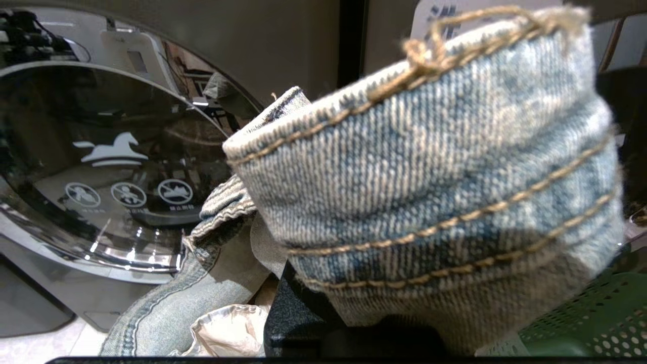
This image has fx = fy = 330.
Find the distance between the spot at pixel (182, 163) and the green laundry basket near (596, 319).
1.019 m
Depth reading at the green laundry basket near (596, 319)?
0.809 m
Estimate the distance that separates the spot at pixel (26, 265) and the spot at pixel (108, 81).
0.511 m
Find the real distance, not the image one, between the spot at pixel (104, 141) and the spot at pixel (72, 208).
0.167 m
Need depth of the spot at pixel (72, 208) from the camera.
0.547 m
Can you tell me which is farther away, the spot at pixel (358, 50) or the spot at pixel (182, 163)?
the spot at pixel (182, 163)
